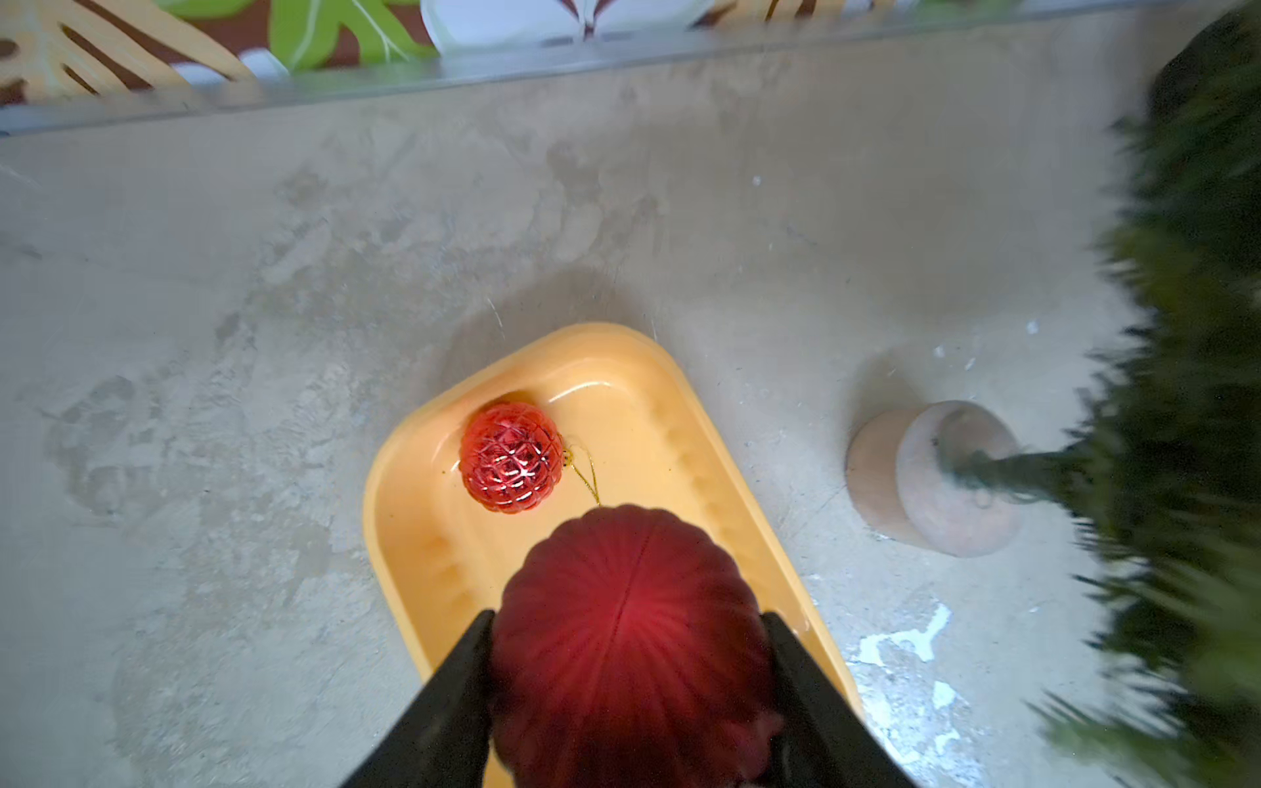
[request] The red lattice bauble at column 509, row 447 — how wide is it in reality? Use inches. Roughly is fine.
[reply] 2
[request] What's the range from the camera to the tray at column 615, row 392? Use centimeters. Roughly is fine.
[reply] 28
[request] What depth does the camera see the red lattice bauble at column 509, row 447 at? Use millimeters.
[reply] 223
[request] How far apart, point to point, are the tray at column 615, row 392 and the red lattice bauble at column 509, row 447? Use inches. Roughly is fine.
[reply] 3
